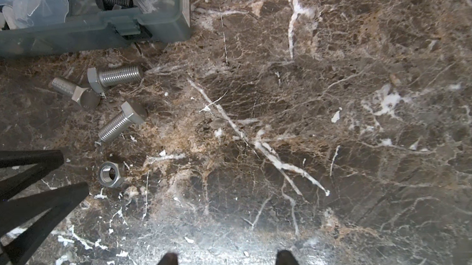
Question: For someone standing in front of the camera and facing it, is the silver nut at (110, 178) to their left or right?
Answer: right

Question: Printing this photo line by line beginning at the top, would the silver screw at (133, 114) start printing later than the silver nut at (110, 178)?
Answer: no

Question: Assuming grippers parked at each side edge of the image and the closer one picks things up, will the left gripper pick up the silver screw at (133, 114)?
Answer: yes

